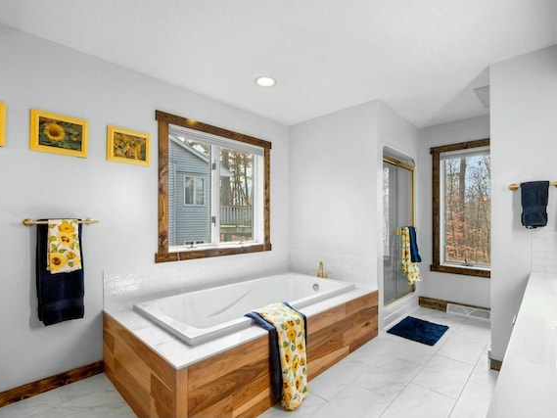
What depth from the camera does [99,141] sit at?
2335 mm

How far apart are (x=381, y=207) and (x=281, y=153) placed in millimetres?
1393

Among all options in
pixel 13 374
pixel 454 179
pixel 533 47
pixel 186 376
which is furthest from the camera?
pixel 454 179

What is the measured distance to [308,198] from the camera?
12.3ft

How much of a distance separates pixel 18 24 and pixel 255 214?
2588 millimetres

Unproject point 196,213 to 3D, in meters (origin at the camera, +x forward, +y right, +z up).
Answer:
(3.09, -0.84, -0.05)

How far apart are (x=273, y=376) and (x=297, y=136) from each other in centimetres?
280

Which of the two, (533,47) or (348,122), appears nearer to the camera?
(533,47)

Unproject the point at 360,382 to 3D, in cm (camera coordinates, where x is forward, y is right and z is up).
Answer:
(228, 60, -128)

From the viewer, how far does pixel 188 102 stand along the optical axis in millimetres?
2895

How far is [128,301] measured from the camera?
2.46 metres

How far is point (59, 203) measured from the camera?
83.7 inches

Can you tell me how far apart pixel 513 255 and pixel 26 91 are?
3.67m

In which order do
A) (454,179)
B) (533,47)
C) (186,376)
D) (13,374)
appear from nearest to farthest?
(186,376), (13,374), (533,47), (454,179)

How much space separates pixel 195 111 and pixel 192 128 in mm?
179

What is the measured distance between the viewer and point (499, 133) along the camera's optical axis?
2.43 m

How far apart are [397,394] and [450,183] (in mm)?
2852

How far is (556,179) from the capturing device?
222cm

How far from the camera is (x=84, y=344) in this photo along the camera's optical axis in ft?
7.32

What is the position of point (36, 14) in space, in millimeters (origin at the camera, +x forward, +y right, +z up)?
(1815, -1480, 1191)

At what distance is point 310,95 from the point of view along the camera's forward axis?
9.98ft

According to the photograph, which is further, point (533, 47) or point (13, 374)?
point (533, 47)

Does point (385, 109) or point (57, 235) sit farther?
point (385, 109)
